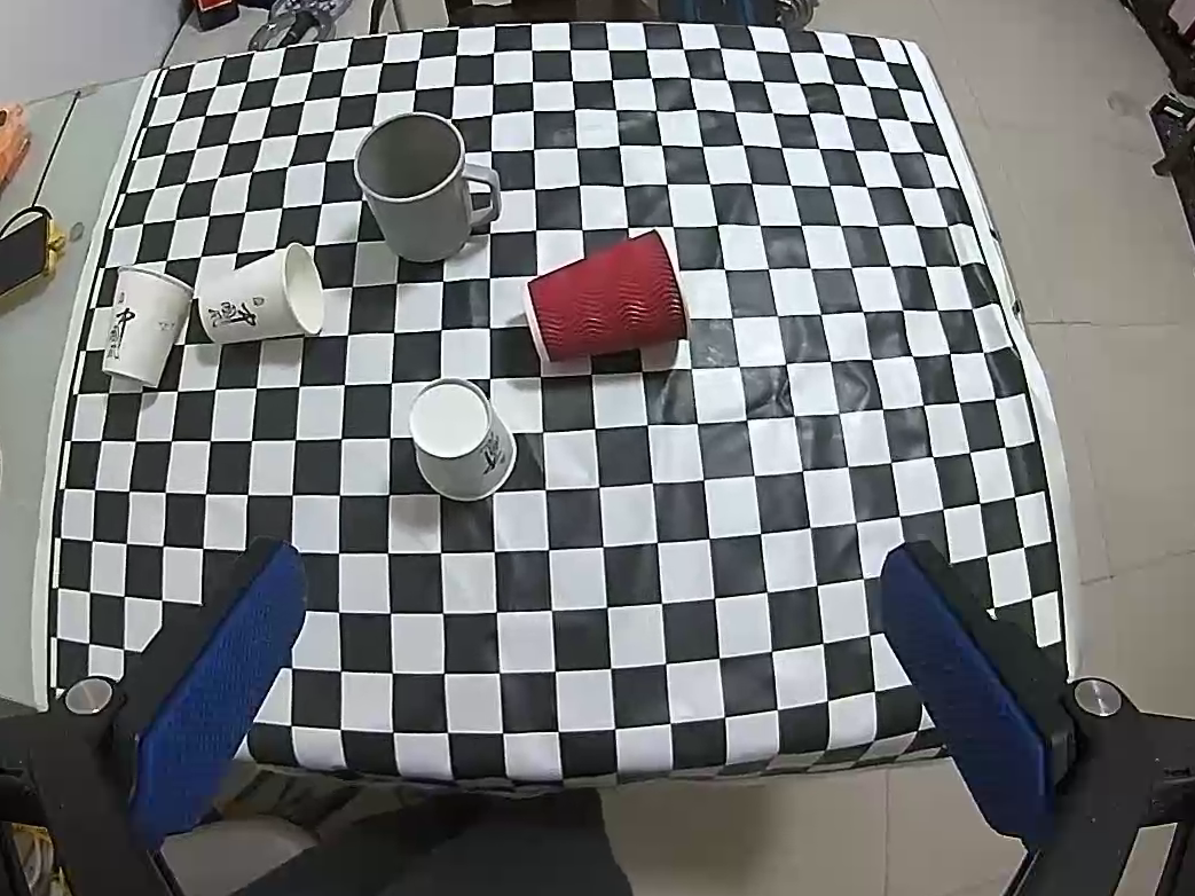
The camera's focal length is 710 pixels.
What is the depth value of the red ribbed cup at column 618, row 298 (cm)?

approximately 50.2 centimetres

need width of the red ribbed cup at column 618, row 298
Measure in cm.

approximately 7.1 centimetres

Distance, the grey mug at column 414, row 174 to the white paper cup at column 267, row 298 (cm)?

approximately 15.4 centimetres

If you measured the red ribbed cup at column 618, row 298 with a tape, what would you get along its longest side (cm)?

approximately 10.8 centimetres

